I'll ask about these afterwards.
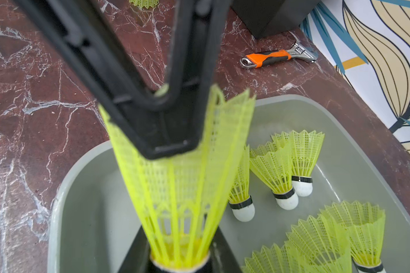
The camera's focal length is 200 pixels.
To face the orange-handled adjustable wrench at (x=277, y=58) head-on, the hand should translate 8in right and 0in up.
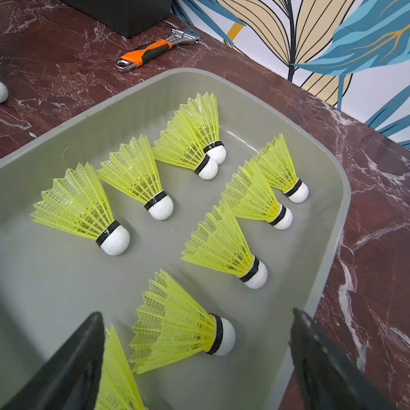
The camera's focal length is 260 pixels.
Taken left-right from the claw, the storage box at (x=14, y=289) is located 6in left.
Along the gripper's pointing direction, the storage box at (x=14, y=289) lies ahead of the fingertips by 3in.
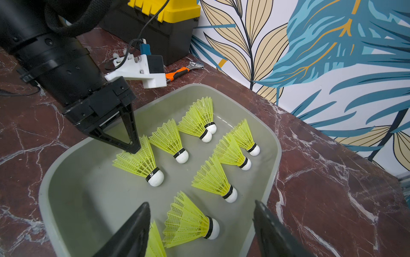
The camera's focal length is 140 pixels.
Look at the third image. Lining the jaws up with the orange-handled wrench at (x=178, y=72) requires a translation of 3in left and 1in up.
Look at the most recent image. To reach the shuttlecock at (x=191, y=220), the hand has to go left.
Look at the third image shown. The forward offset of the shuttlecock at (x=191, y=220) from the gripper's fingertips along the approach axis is 2in.
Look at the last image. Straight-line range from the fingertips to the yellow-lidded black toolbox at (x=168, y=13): 17in.
